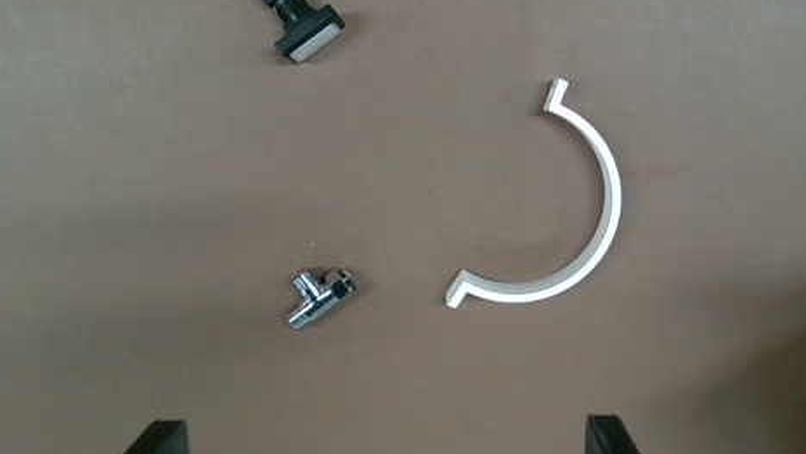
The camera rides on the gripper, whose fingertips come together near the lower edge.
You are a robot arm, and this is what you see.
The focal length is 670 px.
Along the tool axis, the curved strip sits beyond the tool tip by 14.0 inches.
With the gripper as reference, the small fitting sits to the left.
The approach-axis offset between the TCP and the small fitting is 14.0 inches.
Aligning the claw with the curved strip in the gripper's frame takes 5.8 inches to the right and 0.5 inches up.
